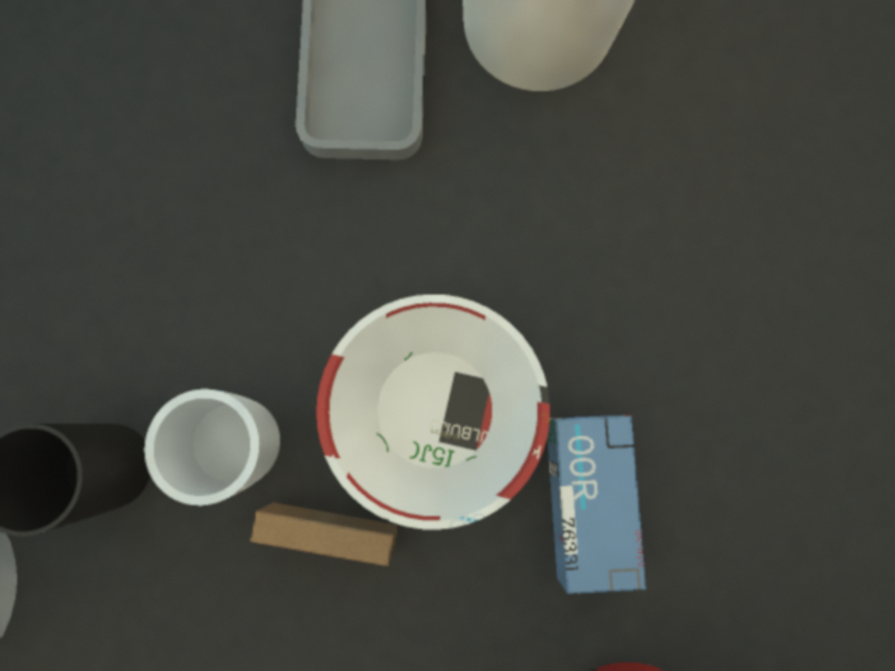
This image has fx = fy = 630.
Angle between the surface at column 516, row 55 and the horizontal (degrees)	88°
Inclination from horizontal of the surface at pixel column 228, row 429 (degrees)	0°
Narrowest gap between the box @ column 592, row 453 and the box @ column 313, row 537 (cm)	7.0 cm
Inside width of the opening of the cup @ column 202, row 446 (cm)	3.9 cm
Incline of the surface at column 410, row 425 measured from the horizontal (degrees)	0°
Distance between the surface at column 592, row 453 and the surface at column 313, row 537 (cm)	12.1 cm
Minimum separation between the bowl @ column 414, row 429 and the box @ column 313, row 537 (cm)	1.2 cm
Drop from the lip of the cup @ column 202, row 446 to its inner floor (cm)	3.5 cm
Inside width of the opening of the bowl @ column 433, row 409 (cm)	8.8 cm
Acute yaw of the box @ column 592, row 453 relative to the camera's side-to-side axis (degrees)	87°
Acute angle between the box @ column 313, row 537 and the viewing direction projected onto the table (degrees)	80°
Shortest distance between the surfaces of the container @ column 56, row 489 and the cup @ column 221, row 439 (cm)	1.5 cm
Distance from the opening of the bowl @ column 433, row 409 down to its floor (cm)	3.6 cm
